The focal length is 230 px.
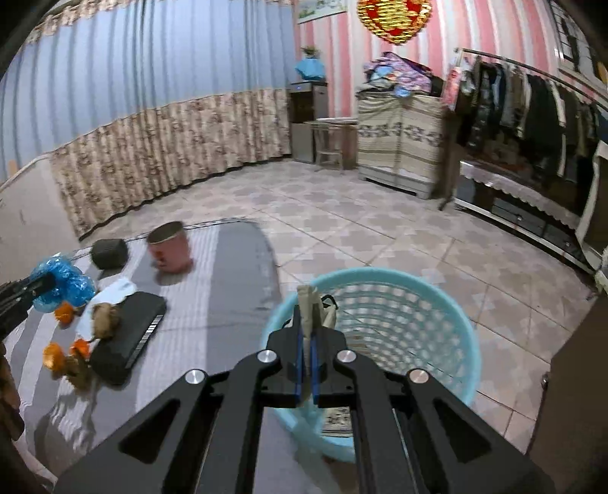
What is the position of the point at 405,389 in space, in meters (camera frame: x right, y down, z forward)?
(0.032, 0.045, 0.060)

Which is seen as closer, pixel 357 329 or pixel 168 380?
pixel 168 380

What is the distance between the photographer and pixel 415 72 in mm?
1343

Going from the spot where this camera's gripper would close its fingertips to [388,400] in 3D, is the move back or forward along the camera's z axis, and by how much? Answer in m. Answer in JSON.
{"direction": "back", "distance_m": 0.077}

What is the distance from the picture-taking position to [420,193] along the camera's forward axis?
1749mm

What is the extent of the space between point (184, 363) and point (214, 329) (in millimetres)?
60

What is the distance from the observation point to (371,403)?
2.05 inches

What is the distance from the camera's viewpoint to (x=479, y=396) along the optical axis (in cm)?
50.1

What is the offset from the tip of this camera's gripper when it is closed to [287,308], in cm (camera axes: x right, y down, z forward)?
(-2.1, 3.3, 14.1)

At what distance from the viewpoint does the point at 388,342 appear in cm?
36.1

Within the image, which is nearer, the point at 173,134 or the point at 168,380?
the point at 168,380

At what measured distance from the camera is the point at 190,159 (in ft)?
7.096

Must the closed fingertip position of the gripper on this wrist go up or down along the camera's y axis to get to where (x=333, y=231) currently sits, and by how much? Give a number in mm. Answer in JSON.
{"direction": "up", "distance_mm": 141}

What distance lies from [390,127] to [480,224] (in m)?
1.051

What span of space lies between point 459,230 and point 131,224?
2612mm

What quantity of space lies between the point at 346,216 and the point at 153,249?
1343mm

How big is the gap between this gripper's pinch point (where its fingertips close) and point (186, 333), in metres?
0.212

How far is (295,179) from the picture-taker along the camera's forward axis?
2204 mm

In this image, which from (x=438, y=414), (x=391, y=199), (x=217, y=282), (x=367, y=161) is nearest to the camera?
(x=438, y=414)

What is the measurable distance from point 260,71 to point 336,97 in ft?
3.182

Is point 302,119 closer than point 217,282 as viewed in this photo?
No

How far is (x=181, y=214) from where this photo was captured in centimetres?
171.4

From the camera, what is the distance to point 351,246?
4.091ft

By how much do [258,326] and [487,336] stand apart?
0.938 meters

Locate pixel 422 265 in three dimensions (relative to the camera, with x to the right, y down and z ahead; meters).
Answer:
(0.594, 0.081, 1.083)

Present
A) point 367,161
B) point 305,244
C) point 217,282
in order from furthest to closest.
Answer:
point 367,161 > point 305,244 > point 217,282

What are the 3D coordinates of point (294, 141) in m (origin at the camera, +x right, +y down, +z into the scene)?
(-0.135, -1.355, 2.720)
